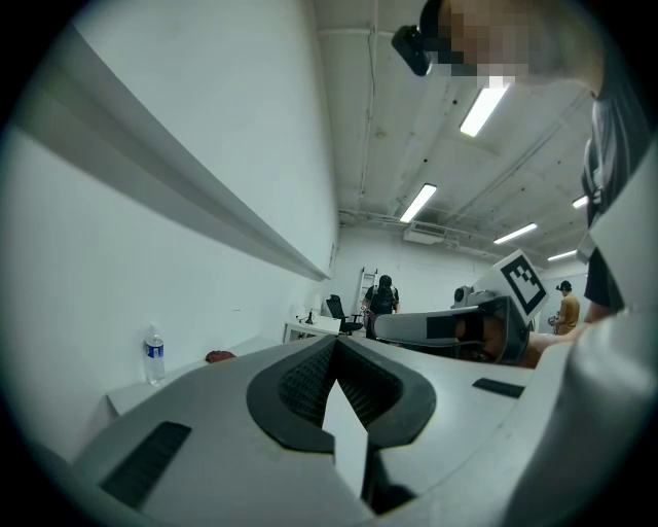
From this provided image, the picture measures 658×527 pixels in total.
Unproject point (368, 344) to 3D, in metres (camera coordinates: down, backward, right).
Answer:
(0.055, -0.094, 0.025)

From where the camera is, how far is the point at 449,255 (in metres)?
3.962

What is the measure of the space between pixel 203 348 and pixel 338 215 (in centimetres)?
364.6

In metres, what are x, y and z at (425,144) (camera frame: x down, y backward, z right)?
(-1.629, -1.651, 1.311)

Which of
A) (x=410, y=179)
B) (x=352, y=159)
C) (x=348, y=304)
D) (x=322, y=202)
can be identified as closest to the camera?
(x=322, y=202)

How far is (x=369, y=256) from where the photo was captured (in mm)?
4114

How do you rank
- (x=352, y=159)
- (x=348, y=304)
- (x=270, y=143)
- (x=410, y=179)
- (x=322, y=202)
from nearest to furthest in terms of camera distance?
(x=270, y=143) → (x=322, y=202) → (x=352, y=159) → (x=410, y=179) → (x=348, y=304)

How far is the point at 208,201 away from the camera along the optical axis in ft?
1.571

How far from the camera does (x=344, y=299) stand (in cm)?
395.7

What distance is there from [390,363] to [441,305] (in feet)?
16.185

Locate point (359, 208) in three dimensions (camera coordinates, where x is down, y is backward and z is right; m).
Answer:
(-1.238, -3.449, 0.665)

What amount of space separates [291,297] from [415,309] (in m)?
3.555

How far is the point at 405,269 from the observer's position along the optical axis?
3992 millimetres

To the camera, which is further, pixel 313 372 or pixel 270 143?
pixel 270 143

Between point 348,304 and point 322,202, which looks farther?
point 348,304

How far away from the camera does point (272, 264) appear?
1.143 metres

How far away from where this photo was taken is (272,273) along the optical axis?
1.168m

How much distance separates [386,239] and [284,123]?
3988 millimetres

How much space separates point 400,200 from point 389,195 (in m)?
0.271

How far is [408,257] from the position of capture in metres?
4.042

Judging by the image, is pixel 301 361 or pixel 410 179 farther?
pixel 410 179

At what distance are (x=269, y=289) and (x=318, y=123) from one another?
4.844 feet

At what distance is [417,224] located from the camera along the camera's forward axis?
11.345ft
